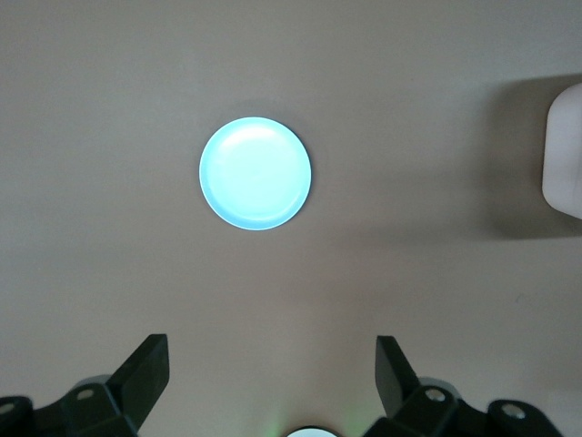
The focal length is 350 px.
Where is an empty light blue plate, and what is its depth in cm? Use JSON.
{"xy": [255, 173], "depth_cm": 58.9}
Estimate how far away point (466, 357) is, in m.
0.65
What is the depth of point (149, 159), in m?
0.60
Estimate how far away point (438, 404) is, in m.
0.10
